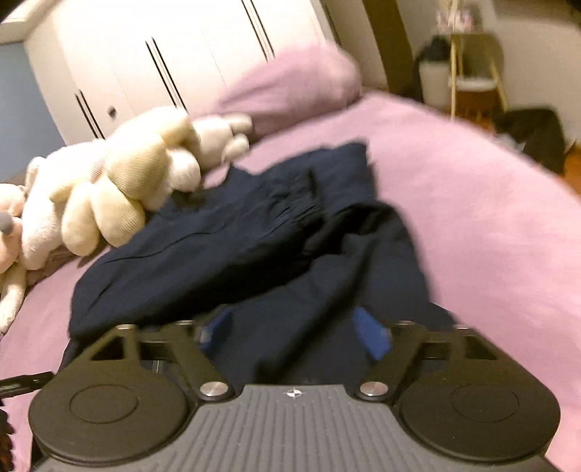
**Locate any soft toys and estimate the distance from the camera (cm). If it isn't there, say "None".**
(x=120, y=189), 52.6 centimetres

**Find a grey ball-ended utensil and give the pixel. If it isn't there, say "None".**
None

